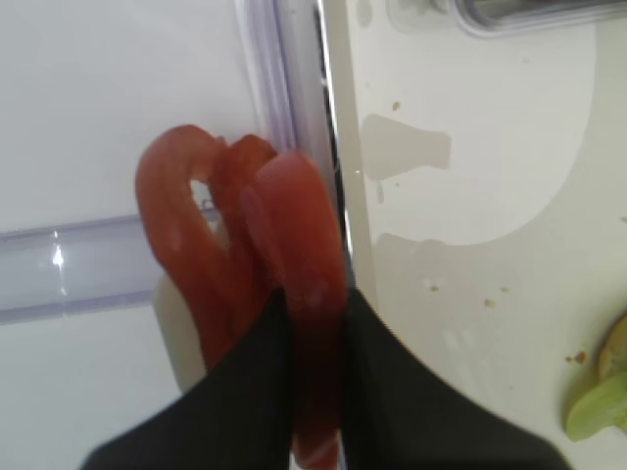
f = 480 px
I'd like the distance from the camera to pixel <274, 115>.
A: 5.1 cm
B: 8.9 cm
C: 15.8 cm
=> C
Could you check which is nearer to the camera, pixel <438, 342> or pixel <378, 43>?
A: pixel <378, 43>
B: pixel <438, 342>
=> A
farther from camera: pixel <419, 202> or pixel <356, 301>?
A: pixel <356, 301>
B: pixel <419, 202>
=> B
